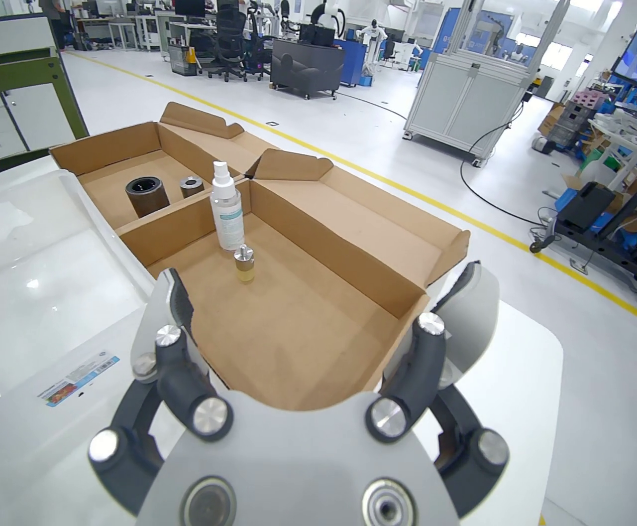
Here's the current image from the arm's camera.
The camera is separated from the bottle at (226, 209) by 0.316 m.
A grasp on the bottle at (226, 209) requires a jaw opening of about 0.039 m.
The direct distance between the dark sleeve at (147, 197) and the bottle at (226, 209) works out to 0.135 m.
